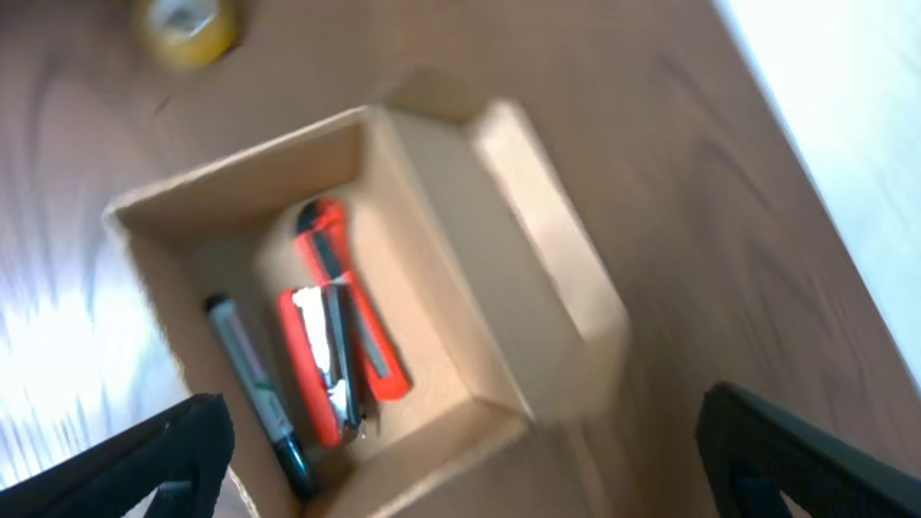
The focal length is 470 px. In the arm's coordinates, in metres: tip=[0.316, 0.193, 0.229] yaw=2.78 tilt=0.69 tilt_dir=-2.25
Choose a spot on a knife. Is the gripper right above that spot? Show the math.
Knife: pixel (370, 346)
Going straight down, the gripper lands at: (370, 380)
Error right in the picture ≈ -0.001 m
Error up in the picture ≈ 0.023 m
Picture right, in the arm's axes = (cos(yaw), sin(yaw)) = (cos(2.78), sin(2.78)) = (-0.935, 0.354)
Picture up, in the arm's axes = (-sin(yaw), cos(yaw)) = (-0.354, -0.935)
Move = error right * picture right + error up * picture up = -0.001 * (-0.935, 0.354) + 0.023 * (-0.354, -0.935) = (-0.007, -0.022) m
Target = tip + move = (0.316, 0.193) + (-0.007, -0.022) = (0.309, 0.171) m
Length of the move = sqrt((-0.007)^2 + (-0.022)^2) = 0.023 m
Lined up (within 0.02 m)? 0.023 >= 0.02, so no
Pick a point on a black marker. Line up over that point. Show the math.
Black marker: pixel (248, 377)
Going straight down, the gripper lands at: (370, 380)
Error right in the picture ≈ -0.078 m
Error up in the picture ≈ 0.002 m
Picture right, in the arm's axes = (cos(yaw), sin(yaw)) = (cos(2.78), sin(2.78)) = (-0.935, 0.354)
Picture up, in the arm's axes = (-sin(yaw), cos(yaw)) = (-0.354, -0.935)
Move = error right * picture right + error up * picture up = -0.078 * (-0.935, 0.354) + 0.002 * (-0.354, -0.935) = (0.072, -0.029) m
Target = tip + move = (0.316, 0.193) + (0.072, -0.029) = (0.388, 0.164) m
Length of the move = sqrt(0.072^2 + (-0.029)^2) = 0.078 m
Lined up before the move (within 0.02 m)? 0.078 >= 0.02, so no
